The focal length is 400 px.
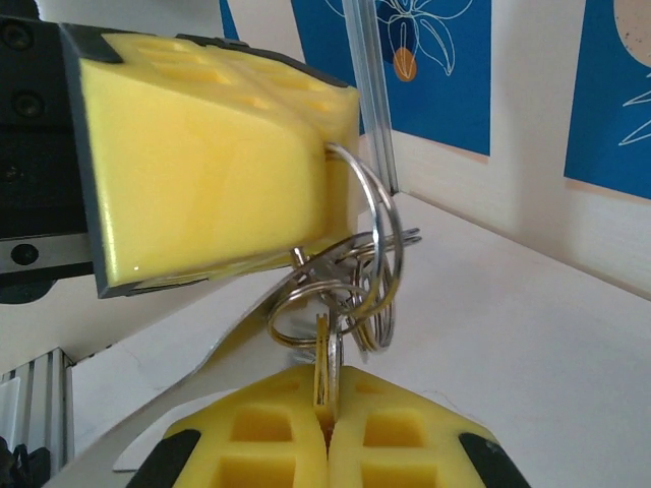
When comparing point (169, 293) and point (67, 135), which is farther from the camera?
point (169, 293)

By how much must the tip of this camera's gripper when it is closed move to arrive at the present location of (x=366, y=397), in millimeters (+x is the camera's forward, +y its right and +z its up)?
(-18, 7, 5)

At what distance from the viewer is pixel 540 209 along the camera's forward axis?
1.989 ft

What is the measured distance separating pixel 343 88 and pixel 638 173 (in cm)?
53.6

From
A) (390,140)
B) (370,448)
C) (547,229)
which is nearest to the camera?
(370,448)

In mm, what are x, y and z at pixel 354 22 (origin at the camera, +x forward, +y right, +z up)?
(721, 56, 402)

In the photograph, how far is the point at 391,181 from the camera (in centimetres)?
90.7

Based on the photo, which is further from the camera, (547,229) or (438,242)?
(438,242)

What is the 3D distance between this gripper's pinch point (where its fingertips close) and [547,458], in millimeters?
405

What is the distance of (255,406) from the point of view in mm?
72

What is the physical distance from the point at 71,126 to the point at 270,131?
76mm

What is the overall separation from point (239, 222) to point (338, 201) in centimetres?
1.4

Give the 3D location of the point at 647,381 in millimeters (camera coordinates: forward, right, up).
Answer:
(425, 348, -148)

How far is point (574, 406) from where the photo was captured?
42.1 centimetres

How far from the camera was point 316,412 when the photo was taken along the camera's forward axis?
7.0 centimetres

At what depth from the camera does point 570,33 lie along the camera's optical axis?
0.461 meters

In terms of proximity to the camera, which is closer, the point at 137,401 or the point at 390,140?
the point at 137,401

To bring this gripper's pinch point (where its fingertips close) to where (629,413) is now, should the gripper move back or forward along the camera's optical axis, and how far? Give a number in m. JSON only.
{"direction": "forward", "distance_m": 0.310}

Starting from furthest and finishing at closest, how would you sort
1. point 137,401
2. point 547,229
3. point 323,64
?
point 323,64 → point 547,229 → point 137,401

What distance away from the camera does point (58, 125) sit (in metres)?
0.097

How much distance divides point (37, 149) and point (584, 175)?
599 mm

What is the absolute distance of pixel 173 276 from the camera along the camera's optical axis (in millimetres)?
60

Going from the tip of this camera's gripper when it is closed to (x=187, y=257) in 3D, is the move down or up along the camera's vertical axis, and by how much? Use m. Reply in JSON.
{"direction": "up", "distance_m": 0.032}

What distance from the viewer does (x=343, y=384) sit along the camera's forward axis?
0.081 meters

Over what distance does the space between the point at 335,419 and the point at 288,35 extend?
2.408 ft

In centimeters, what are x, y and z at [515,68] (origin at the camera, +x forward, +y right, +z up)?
(53.9, 26.1, 23.9)

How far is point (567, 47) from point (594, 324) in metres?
0.340
